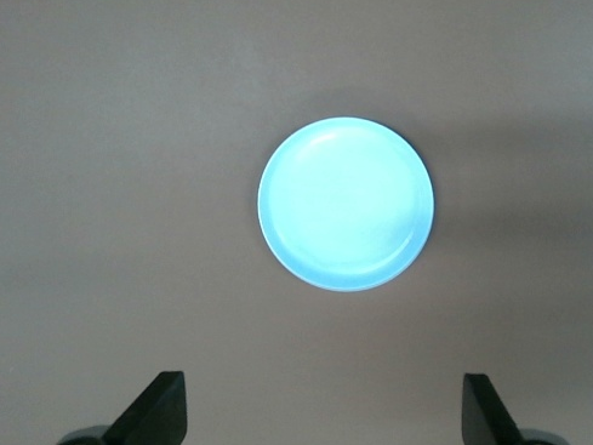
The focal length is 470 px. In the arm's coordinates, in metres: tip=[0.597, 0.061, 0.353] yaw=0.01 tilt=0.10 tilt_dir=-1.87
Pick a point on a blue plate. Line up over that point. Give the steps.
Blue plate: at (345, 193)
Where the gripper would land: (353, 220)
Gap right in the picture ~ -0.008 m
Gap up in the picture ~ 0.029 m
Picture right, in the arm's axes = (cos(yaw), sin(yaw)) = (cos(0.01), sin(0.01)) = (1.000, 0.010)
Picture up, in the arm's axes = (-sin(yaw), cos(yaw)) = (-0.010, 1.000)
Move = gap right * picture right + gap up * picture up = -0.008 * (1.000, 0.010) + 0.029 * (-0.010, 1.000) = (-0.008, 0.029) m
Target = tip + move = (0.597, 0.061) + (-0.008, 0.029) = (0.589, 0.090) m
Length of the move = sqrt((-0.008)**2 + 0.029**2) = 0.030 m
Lined up before moving (within 0.02 m)? 0.030 >= 0.02, so no
